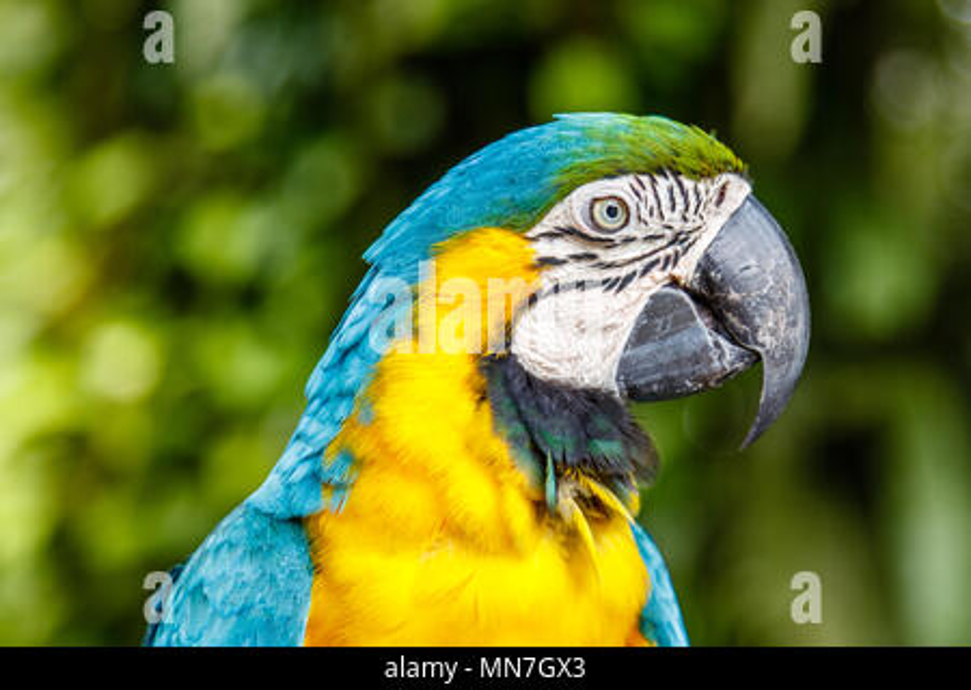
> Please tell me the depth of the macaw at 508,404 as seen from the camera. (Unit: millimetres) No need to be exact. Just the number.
406
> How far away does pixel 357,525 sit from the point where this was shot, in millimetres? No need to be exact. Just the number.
401
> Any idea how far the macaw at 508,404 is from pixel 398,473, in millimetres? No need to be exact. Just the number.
35
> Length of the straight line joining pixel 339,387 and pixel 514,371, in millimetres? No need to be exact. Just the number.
48
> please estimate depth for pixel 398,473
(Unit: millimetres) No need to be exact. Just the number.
400
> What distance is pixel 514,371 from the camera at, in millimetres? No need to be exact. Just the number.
408
